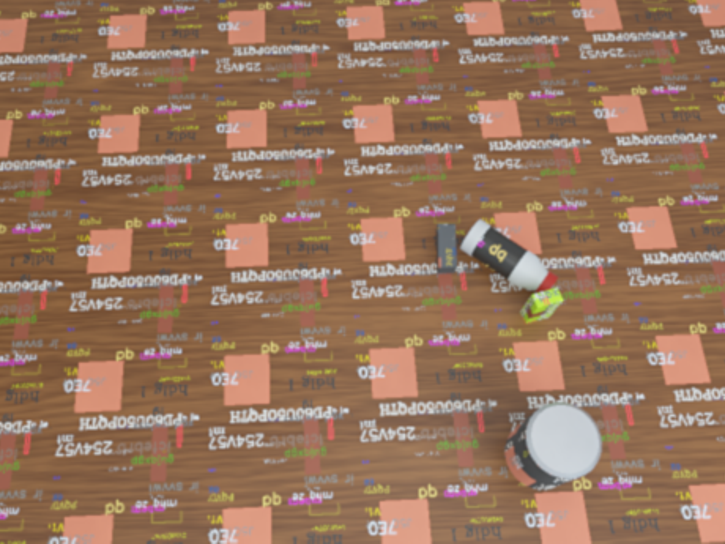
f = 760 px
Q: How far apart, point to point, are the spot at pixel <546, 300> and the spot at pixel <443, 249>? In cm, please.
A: 13.8
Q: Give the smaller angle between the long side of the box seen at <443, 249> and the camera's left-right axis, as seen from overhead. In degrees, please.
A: 89
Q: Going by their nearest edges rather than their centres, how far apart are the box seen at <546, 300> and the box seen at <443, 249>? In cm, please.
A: 9.0
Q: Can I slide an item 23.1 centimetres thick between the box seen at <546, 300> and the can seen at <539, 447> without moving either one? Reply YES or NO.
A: NO
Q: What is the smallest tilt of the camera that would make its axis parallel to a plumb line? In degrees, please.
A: 22
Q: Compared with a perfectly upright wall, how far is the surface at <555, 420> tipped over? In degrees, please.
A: 90
